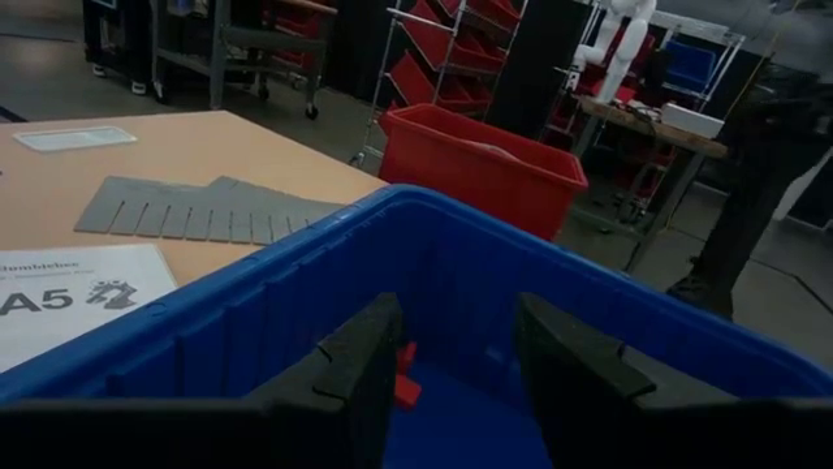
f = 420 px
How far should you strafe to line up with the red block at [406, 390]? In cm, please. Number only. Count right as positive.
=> -2.5
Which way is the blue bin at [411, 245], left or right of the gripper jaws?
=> left
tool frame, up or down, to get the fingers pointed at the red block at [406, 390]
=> down
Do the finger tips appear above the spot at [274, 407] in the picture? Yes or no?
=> yes
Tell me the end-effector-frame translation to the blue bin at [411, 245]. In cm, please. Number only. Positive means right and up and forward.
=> [-1.9, -10.8, 33.1]
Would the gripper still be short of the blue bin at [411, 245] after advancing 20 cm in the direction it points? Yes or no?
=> yes
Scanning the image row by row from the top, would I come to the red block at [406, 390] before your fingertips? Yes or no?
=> no
